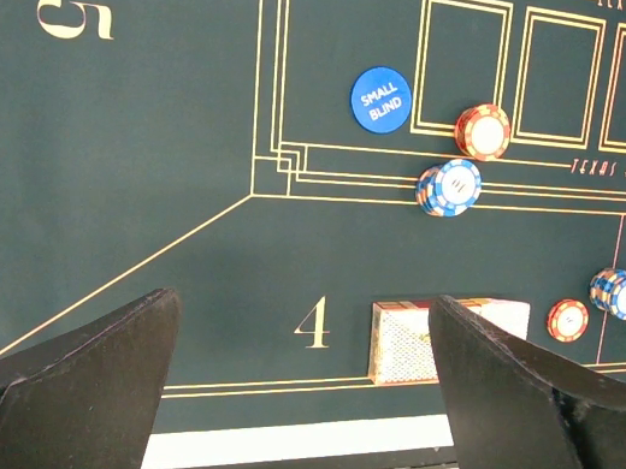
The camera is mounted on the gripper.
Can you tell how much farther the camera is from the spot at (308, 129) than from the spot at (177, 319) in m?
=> 0.201
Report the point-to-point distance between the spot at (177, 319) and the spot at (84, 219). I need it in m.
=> 0.211
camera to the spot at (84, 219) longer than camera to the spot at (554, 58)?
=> no
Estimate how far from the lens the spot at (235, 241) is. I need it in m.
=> 0.354
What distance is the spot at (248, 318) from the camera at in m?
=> 0.365
